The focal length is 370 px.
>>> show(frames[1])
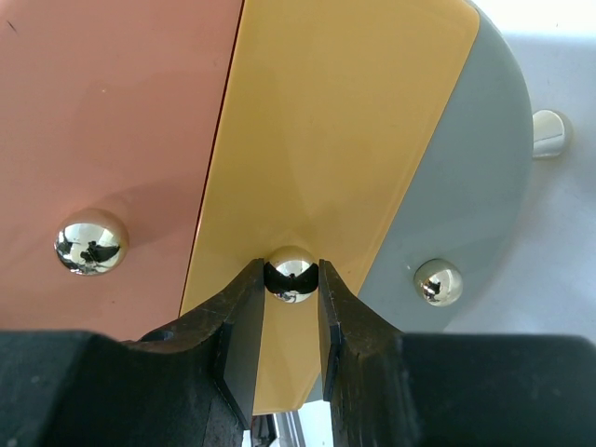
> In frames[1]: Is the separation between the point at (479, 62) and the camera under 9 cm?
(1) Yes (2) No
2
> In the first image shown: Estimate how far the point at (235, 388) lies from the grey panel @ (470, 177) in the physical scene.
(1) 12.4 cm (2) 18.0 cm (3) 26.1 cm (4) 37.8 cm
1
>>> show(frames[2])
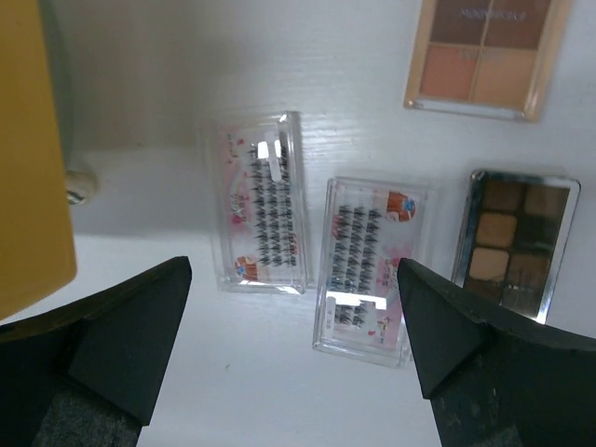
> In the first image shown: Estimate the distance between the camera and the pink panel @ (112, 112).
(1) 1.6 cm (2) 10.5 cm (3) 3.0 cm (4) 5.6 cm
2
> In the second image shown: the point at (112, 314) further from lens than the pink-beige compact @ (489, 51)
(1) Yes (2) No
2
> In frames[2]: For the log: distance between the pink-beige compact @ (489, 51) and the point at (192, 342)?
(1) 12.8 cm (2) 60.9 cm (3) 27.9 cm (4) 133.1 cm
3
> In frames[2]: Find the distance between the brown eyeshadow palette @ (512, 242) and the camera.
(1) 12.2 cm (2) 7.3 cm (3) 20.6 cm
3
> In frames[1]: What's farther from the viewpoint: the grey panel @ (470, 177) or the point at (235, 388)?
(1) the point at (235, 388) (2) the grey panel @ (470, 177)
2
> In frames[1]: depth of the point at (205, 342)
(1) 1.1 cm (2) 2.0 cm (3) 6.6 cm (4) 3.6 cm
3
